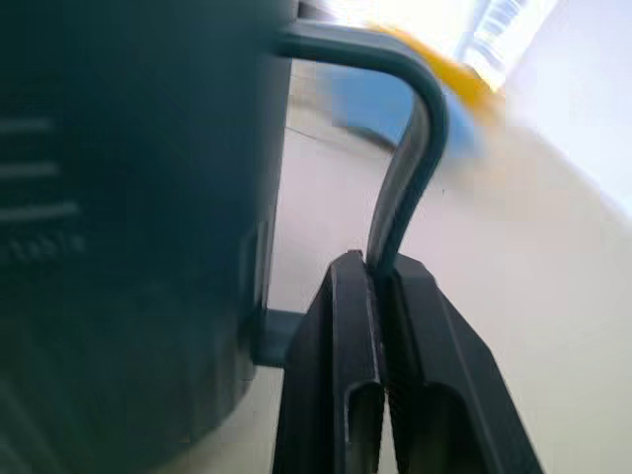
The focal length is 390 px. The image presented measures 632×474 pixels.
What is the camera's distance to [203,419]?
8.7 cm

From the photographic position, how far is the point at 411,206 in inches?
2.76

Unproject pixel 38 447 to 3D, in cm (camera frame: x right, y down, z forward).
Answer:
(-5.2, 4.0, 7.3)

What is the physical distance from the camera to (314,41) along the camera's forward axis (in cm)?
5.8

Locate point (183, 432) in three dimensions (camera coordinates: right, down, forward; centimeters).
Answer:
(-2.8, 4.3, 8.5)

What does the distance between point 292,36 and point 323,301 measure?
0.044 metres

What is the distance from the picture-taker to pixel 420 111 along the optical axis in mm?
63

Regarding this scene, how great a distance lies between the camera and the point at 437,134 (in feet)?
0.206

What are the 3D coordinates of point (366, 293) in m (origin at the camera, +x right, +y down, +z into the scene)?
(0.010, 0.010, 0.070)

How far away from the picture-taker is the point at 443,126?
63mm

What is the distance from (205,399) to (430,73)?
76 millimetres

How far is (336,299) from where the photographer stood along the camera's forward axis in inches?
2.67

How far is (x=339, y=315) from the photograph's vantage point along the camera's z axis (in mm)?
65

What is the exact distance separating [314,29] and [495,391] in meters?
0.062

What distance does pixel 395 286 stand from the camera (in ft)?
0.234
